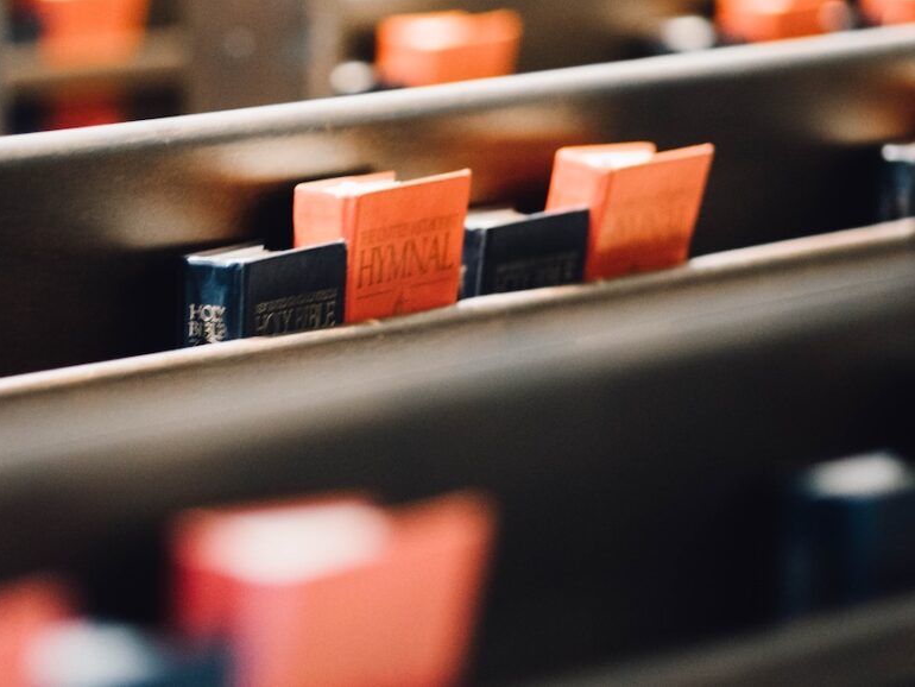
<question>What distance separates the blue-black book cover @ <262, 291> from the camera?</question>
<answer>226 cm.</answer>
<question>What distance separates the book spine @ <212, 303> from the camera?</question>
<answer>228 cm.</answer>
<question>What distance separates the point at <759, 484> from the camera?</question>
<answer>172 cm.</answer>
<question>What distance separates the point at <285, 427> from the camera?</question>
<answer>154 cm.</answer>
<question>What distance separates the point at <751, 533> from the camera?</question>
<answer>173 cm.</answer>
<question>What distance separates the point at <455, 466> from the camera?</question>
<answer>157 cm.</answer>
